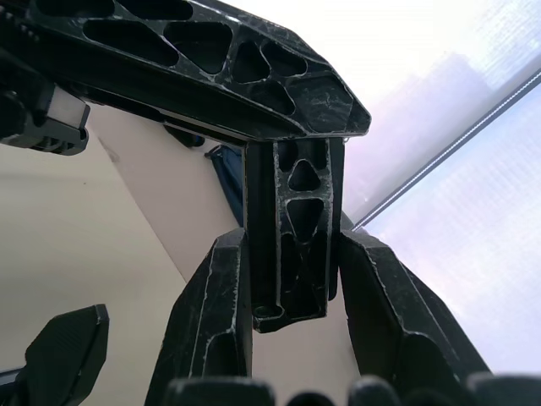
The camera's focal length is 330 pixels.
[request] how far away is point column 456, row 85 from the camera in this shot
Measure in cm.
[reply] about 74.1 cm
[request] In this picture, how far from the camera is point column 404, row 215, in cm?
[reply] about 77.5 cm
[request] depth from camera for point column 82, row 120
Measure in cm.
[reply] about 11.7 cm
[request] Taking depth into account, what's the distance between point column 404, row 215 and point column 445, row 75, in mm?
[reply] about 328 mm
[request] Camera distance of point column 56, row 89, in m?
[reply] about 0.083 m
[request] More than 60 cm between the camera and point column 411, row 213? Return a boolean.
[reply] true
